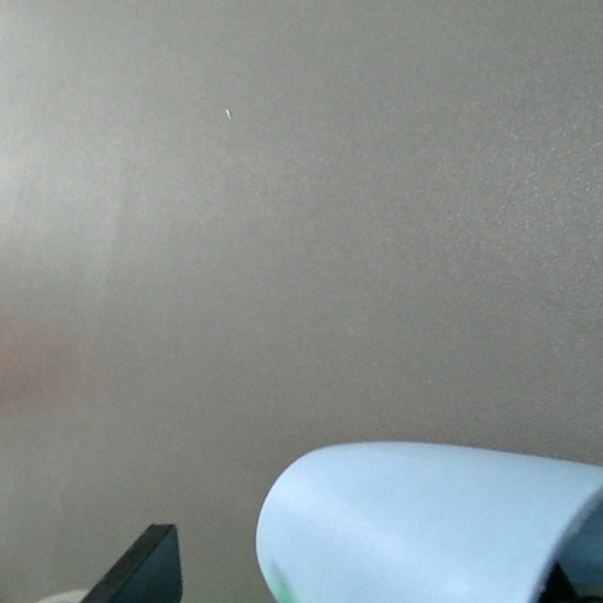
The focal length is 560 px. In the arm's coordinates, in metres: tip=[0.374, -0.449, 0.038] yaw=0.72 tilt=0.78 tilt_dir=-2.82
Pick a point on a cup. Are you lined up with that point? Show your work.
Cup: at (447, 544)
Spot straight below the gripper: (345, 559)
Error right in the image ≈ 0.054 m
Error up in the image ≈ 0.012 m
Image right, in the arm's axes = (cos(yaw), sin(yaw)) = (cos(0.72), sin(0.72)) = (0.752, 0.659)
Image up, in the arm's axes = (-sin(yaw), cos(yaw)) = (-0.659, 0.752)
Move = error right × image right + error up × image up = 0.054 × (0.752, 0.659) + 0.012 × (-0.659, 0.752) = (0.033, 0.045) m
Goal = tip + move = (0.374, -0.449) + (0.033, 0.045) = (0.407, -0.404) m
Distance to move = √(0.033² + 0.045²) = 0.056 m
Lined up (within 0.02 m)? 0.056 ≥ 0.02, so no
